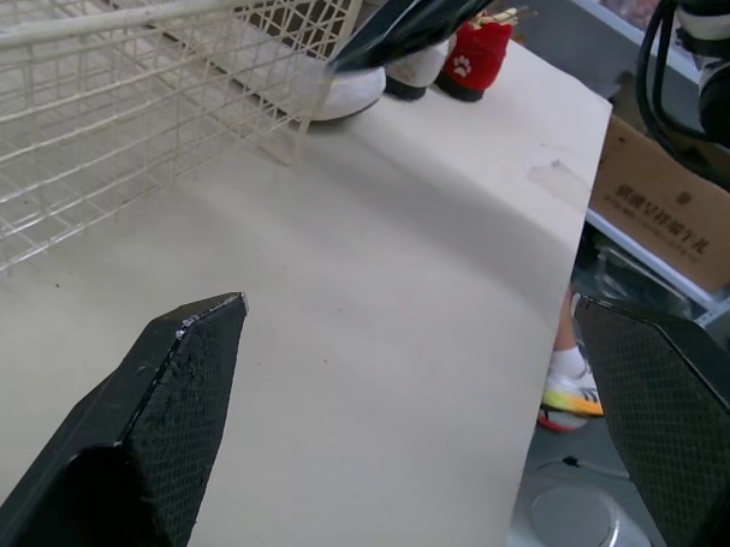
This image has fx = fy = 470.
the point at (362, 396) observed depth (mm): 203
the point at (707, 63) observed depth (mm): 253
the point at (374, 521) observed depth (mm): 171
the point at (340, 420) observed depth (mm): 192
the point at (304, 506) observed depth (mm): 166
